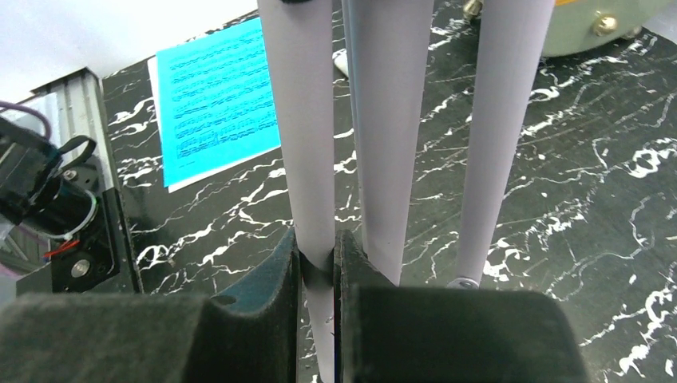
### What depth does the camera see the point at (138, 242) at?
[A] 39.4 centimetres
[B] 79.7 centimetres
[A] 39.4 centimetres

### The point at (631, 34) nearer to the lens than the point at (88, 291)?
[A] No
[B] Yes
[A] No

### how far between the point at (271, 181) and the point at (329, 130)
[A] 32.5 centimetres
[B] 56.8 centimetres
[A] 32.5 centimetres

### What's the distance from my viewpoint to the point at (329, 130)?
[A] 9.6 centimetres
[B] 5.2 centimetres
[A] 9.6 centimetres

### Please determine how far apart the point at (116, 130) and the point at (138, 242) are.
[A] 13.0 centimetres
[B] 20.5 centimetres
[B] 20.5 centimetres

